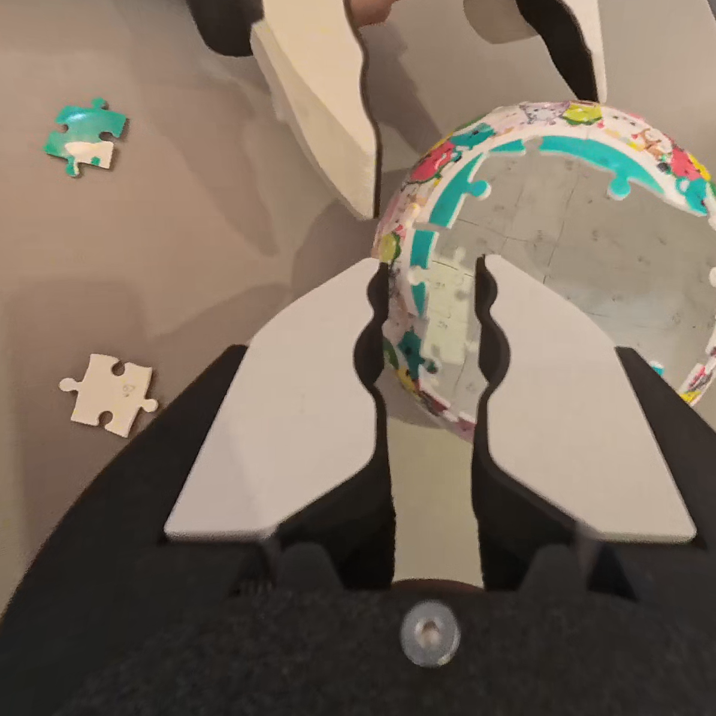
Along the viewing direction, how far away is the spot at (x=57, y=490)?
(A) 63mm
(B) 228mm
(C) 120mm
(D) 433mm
B
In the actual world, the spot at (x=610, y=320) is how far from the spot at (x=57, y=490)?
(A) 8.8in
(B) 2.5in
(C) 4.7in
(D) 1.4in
A
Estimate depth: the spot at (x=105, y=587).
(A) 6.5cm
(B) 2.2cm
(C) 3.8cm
A
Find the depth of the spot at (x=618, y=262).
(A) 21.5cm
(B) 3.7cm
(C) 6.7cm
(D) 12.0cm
D
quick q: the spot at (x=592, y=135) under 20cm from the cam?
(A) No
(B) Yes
B
